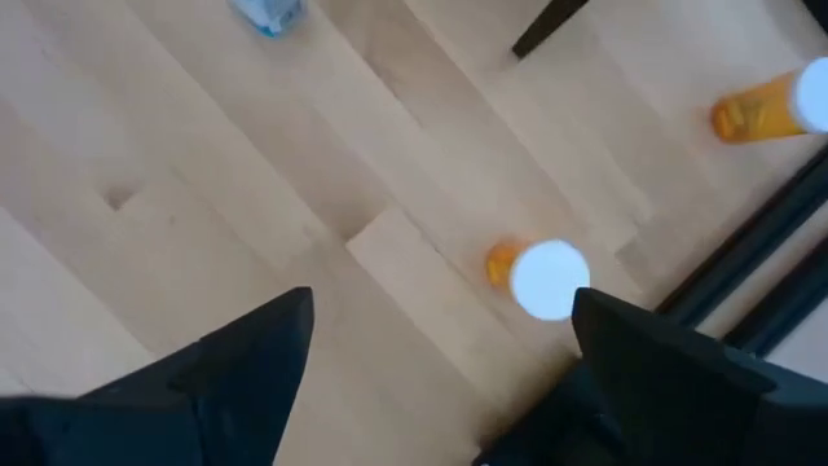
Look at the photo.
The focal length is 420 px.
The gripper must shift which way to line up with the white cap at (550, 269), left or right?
right
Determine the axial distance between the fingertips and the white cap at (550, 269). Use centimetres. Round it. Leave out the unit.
11
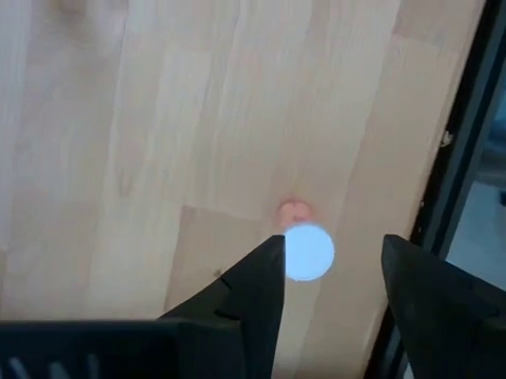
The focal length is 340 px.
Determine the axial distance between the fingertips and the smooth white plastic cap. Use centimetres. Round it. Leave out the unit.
3
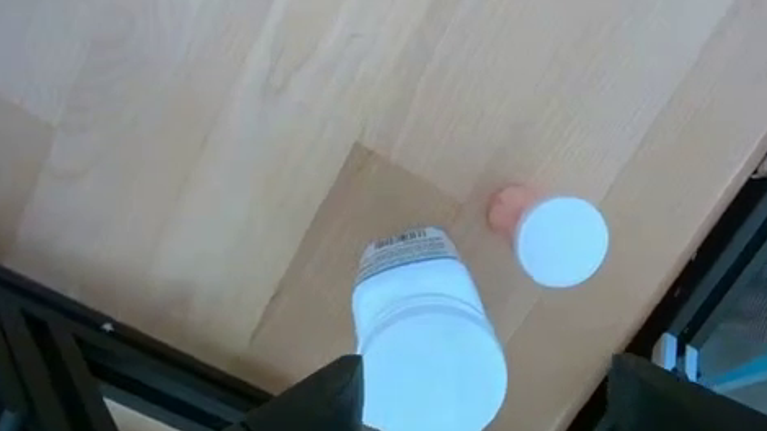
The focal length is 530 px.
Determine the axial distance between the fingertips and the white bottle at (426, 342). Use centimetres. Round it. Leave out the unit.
2
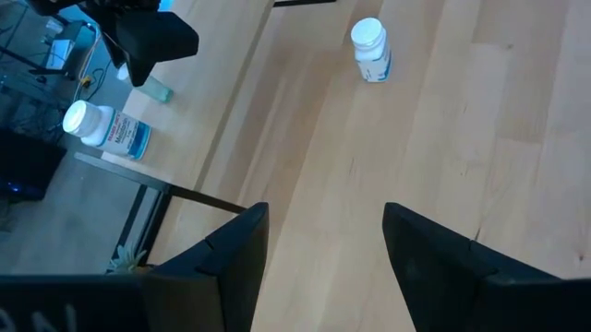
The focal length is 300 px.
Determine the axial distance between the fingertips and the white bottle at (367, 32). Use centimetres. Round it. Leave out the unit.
31
